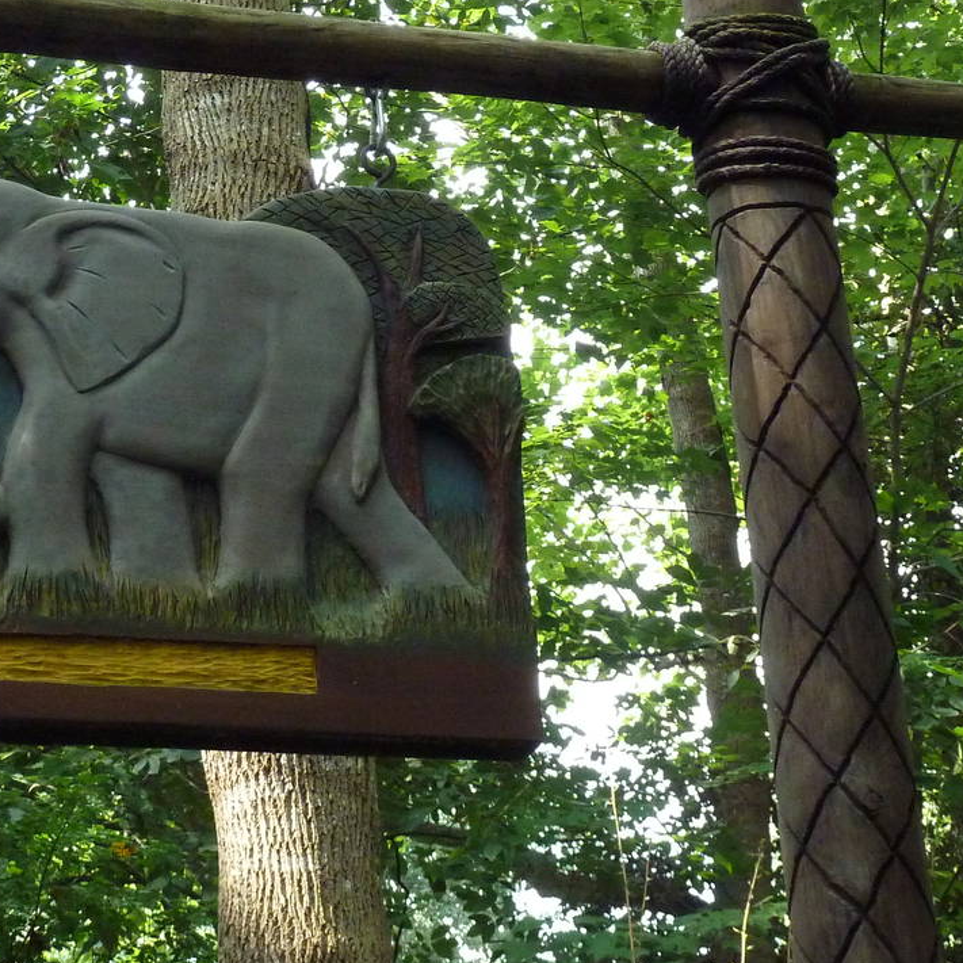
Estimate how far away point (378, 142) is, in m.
4.030
